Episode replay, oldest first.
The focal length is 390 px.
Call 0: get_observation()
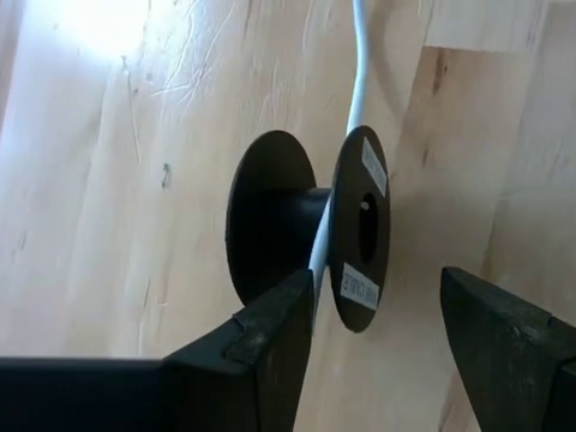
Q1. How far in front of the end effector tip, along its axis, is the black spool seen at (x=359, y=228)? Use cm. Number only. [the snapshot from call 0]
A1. 1.7

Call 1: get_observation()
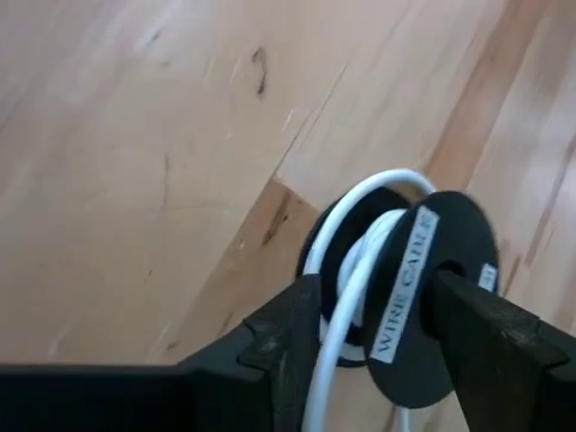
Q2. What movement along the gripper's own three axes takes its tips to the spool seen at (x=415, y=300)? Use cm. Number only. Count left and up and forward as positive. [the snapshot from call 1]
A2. (-1.2, -0.4, -0.1)

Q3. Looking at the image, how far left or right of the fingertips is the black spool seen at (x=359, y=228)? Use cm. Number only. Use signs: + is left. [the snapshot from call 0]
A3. 0.3

